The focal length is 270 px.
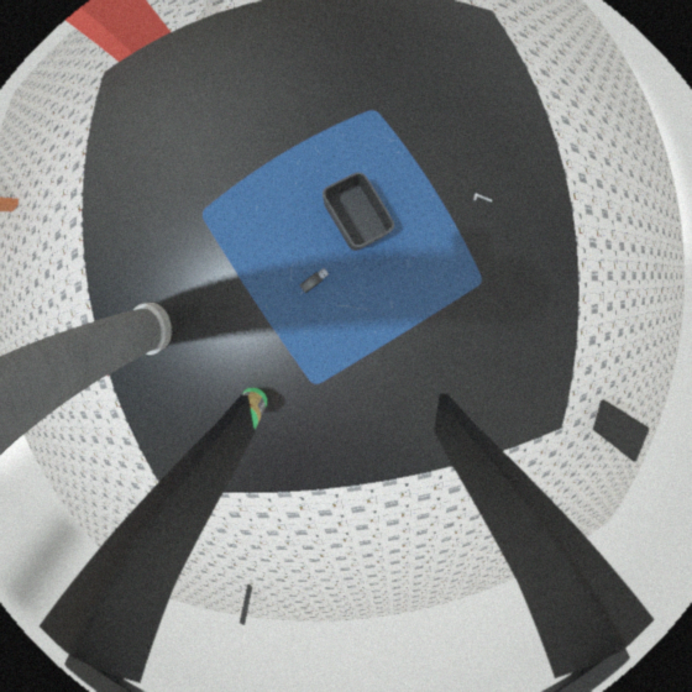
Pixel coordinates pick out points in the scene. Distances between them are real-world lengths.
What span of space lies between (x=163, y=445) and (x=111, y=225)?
466mm

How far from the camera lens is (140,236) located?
34.8 centimetres

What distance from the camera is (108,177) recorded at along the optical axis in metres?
0.305

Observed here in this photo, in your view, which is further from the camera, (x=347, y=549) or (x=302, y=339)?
(x=347, y=549)

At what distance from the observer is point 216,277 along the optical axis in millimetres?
378

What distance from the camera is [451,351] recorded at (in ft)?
1.395

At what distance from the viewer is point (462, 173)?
13.62 inches

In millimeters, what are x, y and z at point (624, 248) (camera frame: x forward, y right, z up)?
(1226, 2288, 797)

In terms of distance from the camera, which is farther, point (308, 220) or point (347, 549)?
point (347, 549)

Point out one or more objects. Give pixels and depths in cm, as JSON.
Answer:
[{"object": "USB stick", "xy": [313, 281], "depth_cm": 37.8}, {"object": "bin", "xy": [357, 210], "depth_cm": 35.6}]

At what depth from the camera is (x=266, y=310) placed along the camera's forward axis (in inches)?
15.49

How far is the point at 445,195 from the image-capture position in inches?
14.06

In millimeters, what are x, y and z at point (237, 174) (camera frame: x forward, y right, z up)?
(336, -169, 268)

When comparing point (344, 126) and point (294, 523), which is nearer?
point (344, 126)

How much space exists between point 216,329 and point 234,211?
0.189m

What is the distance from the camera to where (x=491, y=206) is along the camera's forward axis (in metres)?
0.361

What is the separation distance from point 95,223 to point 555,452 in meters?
2.912

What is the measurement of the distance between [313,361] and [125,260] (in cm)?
40.3
